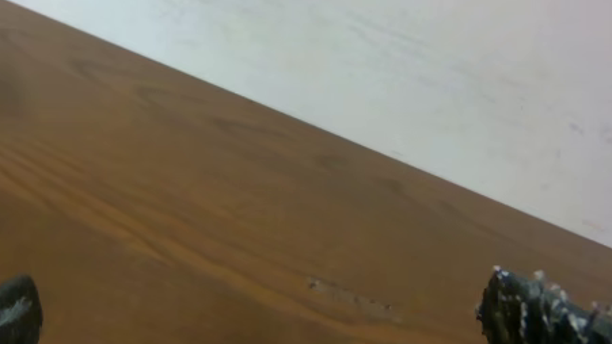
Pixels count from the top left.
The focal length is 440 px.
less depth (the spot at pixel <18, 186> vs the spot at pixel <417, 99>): The spot at pixel <18, 186>.
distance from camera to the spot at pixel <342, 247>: 41.2 cm.
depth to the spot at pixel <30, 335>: 8.5 cm.
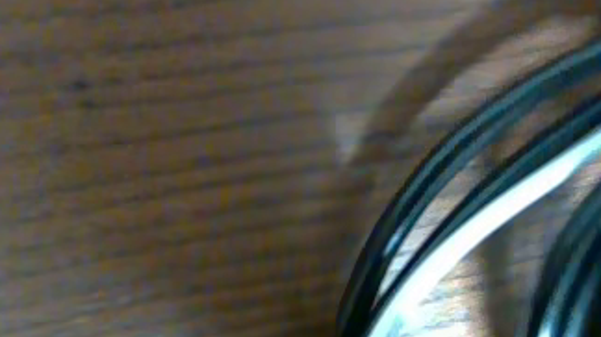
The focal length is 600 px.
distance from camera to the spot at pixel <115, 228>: 8.1 cm.
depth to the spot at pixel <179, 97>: 7.8 cm.
